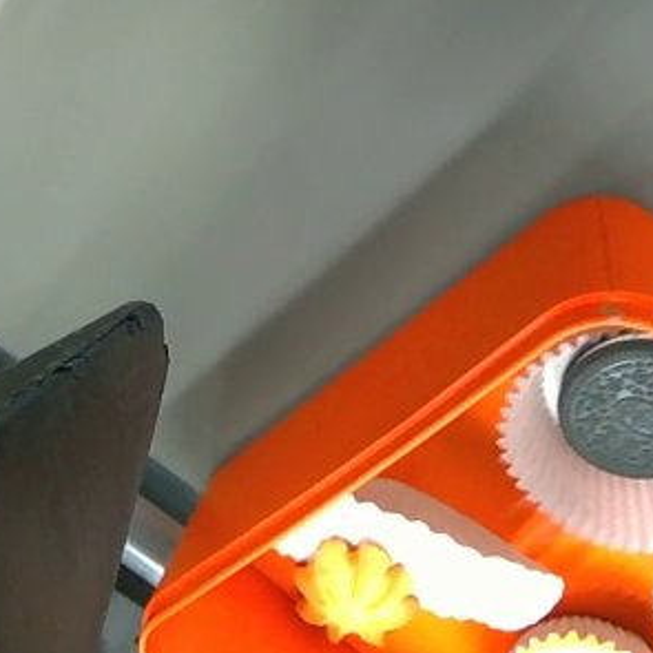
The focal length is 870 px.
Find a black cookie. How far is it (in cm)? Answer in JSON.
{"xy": [627, 415], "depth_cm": 23.6}
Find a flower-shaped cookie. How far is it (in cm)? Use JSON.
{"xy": [355, 594], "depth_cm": 27.9}
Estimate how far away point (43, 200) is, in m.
0.252
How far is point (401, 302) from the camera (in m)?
0.248
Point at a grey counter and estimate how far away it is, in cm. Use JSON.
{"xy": [572, 12], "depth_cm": 21.0}
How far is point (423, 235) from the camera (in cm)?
23.9
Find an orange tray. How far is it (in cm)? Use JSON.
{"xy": [395, 397], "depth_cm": 21.5}
